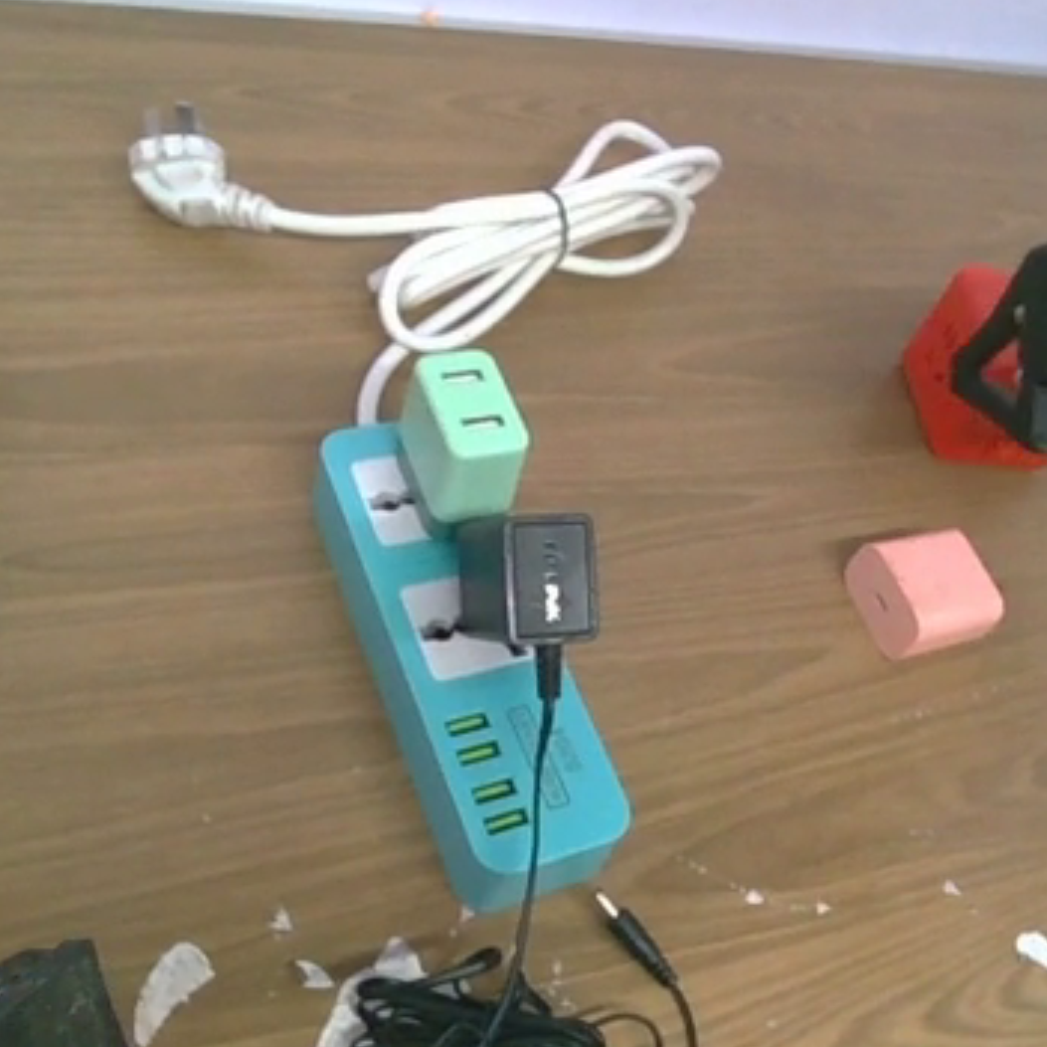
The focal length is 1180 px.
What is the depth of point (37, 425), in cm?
38.4
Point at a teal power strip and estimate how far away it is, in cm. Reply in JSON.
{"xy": [460, 696], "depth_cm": 34.2}
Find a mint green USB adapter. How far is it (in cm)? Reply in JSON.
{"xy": [460, 428], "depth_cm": 33.8}
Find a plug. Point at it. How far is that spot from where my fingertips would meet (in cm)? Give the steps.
Where the fingertips would meet: at (640, 1017), depth ≈ 9.5 cm
Plug: at (174, 159), depth ≈ 43.2 cm
Forward = object depth - fingertip depth = 43.2 - 9.5 = 33.7 cm
Right of the fingertips ≈ -17.0 cm
Down from the fingertips ≈ -19.7 cm
Distance = √(forward² + right² + down²) = √(33.7² + (-17.0)² + (-19.7)²) = 42.6 cm
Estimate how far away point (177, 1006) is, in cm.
30.2
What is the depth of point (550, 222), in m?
0.465
